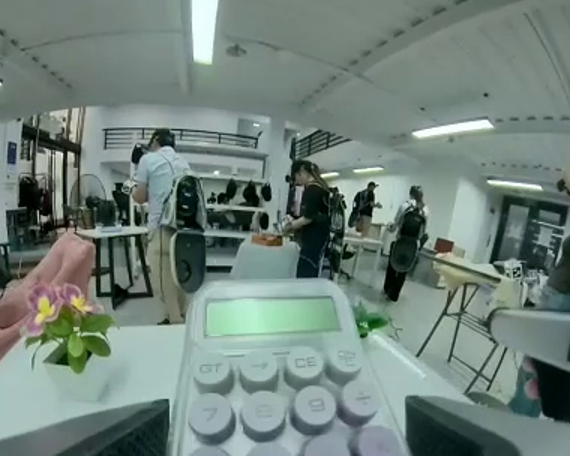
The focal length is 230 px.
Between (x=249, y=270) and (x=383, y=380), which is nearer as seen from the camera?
(x=383, y=380)

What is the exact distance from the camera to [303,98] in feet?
12.05

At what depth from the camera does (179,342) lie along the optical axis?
356 mm

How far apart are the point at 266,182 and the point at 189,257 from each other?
2.14m

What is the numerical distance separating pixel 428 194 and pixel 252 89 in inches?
157.56

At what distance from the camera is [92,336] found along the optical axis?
0.19 metres

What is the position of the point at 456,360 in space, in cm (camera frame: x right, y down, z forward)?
(165.0, 115.3, 156.9)

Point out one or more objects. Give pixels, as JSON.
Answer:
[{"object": "calculator", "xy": [275, 440]}, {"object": "flower", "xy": [63, 324]}]

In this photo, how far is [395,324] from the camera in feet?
7.48

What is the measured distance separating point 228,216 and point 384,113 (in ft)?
10.23

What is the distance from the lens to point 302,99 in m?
3.74

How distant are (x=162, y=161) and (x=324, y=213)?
1.36m

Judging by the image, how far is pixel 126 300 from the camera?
211.7cm

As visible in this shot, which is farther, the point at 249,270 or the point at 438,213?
the point at 438,213

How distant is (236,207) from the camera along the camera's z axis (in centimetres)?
337.4

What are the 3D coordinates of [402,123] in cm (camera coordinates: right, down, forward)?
(200.4, -190.1, 372.1)

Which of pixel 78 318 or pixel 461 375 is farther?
pixel 461 375

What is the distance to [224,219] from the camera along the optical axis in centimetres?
391.4
